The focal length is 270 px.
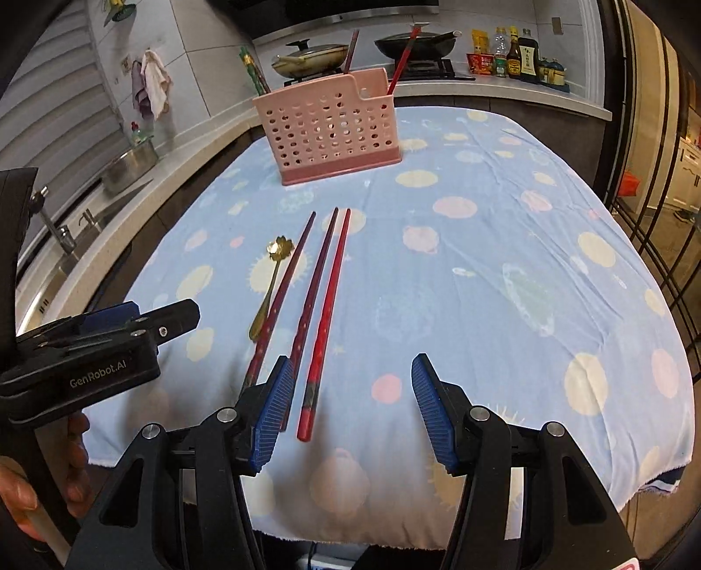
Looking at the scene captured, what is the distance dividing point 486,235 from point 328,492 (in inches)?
9.75

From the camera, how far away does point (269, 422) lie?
8.3 centimetres

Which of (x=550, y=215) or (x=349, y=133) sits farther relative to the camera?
(x=349, y=133)

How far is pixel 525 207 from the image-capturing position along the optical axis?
0.252m

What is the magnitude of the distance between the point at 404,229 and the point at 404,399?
16.5 cm

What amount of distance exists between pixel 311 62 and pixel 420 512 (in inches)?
45.88

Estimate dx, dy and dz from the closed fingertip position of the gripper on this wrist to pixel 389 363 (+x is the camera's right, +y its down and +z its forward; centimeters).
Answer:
(2.3, 0.9, 4.6)

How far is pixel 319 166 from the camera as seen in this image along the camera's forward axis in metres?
0.362

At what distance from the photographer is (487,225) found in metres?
0.244

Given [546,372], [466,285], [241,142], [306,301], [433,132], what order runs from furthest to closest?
1. [241,142]
2. [433,132]
3. [306,301]
4. [466,285]
5. [546,372]

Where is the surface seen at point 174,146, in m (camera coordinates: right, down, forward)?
(-0.715, -0.595, 0.797)

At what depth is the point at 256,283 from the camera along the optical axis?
252mm

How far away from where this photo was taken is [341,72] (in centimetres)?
89.1

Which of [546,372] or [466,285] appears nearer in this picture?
[546,372]

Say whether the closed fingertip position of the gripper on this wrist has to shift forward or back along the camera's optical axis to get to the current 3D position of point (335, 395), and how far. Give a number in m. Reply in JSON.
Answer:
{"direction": "forward", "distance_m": 0.038}

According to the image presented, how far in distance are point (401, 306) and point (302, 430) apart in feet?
0.372

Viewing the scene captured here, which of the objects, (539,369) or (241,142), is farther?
(241,142)

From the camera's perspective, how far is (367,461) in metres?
0.136

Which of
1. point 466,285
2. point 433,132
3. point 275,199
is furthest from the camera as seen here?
point 433,132

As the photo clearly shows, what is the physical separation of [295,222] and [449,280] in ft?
0.613

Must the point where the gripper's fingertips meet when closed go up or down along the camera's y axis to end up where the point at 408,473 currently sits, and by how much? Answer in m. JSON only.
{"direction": "down", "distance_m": 0.064}

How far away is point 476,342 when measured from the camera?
0.171m

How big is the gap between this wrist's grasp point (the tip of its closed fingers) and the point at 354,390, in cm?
4.6

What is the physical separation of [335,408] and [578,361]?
174 mm

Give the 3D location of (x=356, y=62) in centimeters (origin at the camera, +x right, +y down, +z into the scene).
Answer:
(2.0, -113.8, 96.6)

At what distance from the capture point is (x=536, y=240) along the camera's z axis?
0.718 feet

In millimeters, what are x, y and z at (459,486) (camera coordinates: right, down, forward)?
(59, 107, 115)
